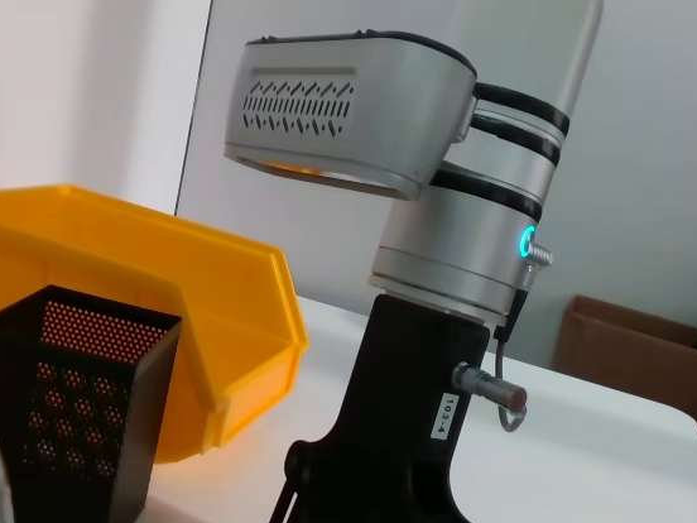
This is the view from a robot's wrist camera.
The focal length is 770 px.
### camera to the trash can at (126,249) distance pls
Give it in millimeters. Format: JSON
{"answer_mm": 547}

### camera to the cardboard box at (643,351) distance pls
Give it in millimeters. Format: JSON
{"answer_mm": 2700}

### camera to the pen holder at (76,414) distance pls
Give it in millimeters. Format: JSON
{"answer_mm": 329}

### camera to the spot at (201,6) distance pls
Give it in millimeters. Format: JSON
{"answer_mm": 818}

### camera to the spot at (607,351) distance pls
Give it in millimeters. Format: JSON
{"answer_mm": 2747}

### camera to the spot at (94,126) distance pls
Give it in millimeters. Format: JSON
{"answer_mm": 688}

